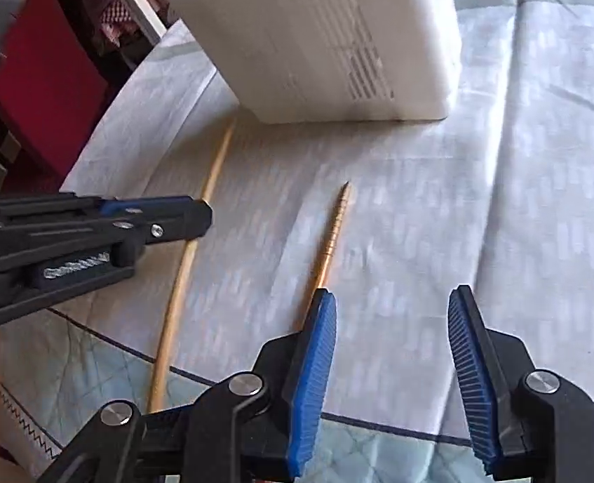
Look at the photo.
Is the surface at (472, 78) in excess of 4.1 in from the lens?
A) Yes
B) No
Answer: A)
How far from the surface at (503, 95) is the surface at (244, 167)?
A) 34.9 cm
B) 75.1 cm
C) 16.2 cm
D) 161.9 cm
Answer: C)
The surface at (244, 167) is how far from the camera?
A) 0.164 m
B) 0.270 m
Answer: B)
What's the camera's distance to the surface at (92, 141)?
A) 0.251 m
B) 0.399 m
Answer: B)
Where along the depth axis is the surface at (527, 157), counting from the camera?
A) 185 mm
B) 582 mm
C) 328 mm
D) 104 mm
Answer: A)
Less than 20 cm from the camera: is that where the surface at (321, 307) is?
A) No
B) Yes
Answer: B)
